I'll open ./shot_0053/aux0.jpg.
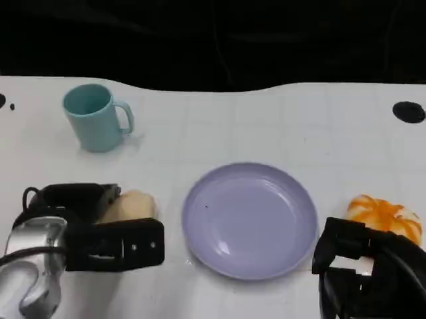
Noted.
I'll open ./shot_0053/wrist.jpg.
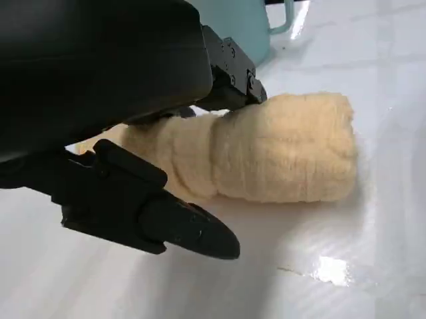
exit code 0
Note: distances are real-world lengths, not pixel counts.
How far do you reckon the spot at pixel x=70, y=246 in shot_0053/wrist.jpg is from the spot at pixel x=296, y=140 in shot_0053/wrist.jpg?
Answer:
The spot at pixel x=296, y=140 in shot_0053/wrist.jpg lies at a distance from the spot at pixel x=70, y=246 in shot_0053/wrist.jpg of about 19.9 cm.
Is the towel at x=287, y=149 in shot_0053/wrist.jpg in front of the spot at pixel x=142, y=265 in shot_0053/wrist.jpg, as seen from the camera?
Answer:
Yes.
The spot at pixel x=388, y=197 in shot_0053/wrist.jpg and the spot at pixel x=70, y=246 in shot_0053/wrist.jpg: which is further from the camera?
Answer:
Between the spot at pixel x=388, y=197 in shot_0053/wrist.jpg and the spot at pixel x=70, y=246 in shot_0053/wrist.jpg, the object deeper in the scene is the spot at pixel x=70, y=246 in shot_0053/wrist.jpg.
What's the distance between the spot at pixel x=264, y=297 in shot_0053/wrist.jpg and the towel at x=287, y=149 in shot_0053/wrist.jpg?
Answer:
From the spot at pixel x=264, y=297 in shot_0053/wrist.jpg to the towel at x=287, y=149 in shot_0053/wrist.jpg it is 7.6 cm.
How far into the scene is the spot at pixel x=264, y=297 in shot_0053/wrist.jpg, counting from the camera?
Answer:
In camera coordinates, the spot at pixel x=264, y=297 in shot_0053/wrist.jpg has a depth of 13.2 cm.
